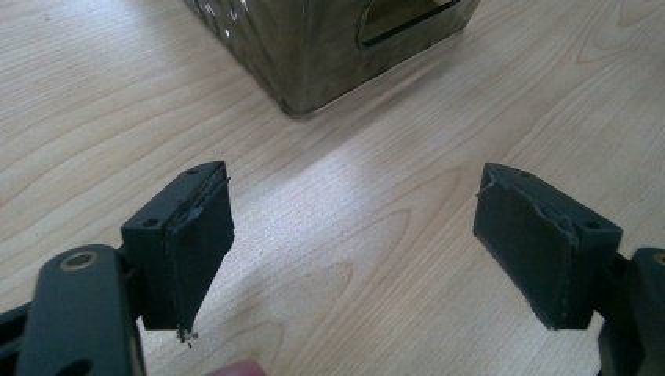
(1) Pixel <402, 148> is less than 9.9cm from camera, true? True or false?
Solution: false
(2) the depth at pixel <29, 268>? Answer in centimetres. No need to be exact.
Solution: about 13cm
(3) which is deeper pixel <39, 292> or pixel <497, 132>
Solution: pixel <497, 132>
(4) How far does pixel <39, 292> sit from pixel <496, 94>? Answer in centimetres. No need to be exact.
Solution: about 22cm
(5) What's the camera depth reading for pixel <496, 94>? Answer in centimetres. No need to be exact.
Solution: about 21cm
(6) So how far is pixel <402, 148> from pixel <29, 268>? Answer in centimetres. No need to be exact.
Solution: about 17cm
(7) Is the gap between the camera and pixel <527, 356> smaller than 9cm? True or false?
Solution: false
